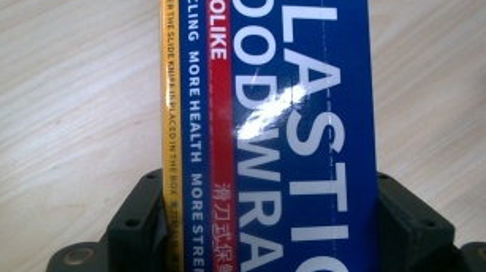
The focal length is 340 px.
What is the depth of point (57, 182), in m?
0.207
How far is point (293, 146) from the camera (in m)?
0.086
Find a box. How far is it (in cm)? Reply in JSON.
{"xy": [269, 158], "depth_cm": 8.6}
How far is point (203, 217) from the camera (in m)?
0.084
